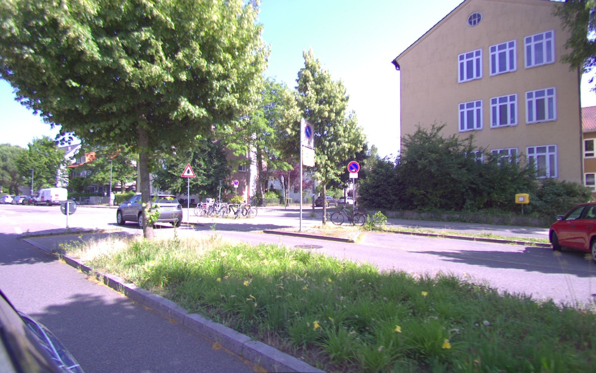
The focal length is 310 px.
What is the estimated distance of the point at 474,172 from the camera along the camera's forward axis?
17.4m

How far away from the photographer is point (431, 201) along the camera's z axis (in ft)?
61.1

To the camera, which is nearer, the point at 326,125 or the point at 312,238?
the point at 312,238

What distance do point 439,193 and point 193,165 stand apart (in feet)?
90.9

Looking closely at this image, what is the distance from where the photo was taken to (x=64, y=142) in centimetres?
679

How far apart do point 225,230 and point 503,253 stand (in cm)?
1126

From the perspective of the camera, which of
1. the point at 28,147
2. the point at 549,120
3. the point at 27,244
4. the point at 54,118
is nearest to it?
the point at 54,118

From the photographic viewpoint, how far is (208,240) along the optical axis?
11.3 metres

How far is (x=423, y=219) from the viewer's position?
1803 cm

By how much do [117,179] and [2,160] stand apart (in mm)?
34579

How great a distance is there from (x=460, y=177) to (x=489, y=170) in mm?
1801

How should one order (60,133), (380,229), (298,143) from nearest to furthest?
(60,133) → (298,143) → (380,229)

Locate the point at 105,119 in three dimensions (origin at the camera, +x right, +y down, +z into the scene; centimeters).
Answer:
(-433, -148, 713)

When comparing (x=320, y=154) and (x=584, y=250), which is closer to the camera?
(x=584, y=250)

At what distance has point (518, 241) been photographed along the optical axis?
11.0 m

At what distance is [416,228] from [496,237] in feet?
12.4

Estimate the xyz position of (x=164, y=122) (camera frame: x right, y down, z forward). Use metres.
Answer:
(-3.67, -1.74, 8.81)

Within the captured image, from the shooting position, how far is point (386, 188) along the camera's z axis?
20066 mm

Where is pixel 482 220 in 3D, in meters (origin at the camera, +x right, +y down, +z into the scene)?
(9.84, 1.79, 16.09)

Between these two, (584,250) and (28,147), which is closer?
(584,250)

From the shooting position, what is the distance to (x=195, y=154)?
25.8 feet

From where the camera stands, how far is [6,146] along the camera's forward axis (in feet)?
226

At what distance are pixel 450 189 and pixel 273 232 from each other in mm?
10229
